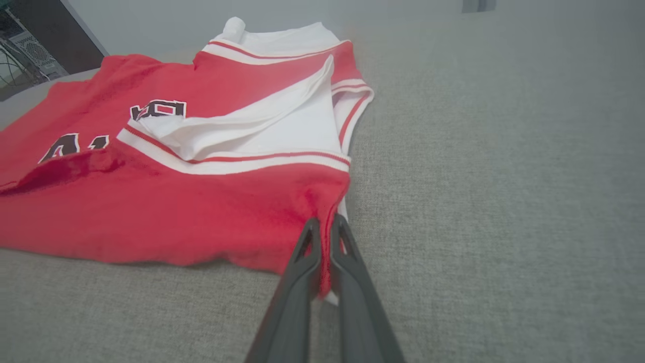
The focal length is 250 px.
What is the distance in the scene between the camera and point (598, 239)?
109 millimetres

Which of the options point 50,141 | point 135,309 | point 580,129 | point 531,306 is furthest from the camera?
point 50,141

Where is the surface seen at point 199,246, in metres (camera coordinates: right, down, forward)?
(-0.062, 0.034, 0.126)

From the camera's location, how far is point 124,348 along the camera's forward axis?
11.2 cm

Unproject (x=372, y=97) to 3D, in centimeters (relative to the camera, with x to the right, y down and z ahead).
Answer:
(3.8, -6.3, 18.8)

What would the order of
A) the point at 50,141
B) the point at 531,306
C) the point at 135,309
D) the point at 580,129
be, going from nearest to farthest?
the point at 531,306, the point at 135,309, the point at 580,129, the point at 50,141

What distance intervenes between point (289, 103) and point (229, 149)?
0.169 feet

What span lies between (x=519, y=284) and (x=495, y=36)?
9.02 inches

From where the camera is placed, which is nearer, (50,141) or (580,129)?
(580,129)

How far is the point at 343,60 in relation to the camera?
0.209 meters

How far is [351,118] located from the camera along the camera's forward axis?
17.1cm

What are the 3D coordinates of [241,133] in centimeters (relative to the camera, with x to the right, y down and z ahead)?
(-5.1, -3.0, 16.0)

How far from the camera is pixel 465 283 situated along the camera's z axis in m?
0.107

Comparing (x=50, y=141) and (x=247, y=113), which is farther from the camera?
(x=50, y=141)

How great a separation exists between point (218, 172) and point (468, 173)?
14.3 cm

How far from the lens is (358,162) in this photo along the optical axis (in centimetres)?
15.3

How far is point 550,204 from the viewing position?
12.2 centimetres

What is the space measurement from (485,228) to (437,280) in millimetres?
36

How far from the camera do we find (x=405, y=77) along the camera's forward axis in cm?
20.2

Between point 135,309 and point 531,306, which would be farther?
point 135,309

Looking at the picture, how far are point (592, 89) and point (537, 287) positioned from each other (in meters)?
0.164

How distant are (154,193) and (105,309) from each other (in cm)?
6.5

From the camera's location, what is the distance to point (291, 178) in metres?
0.130
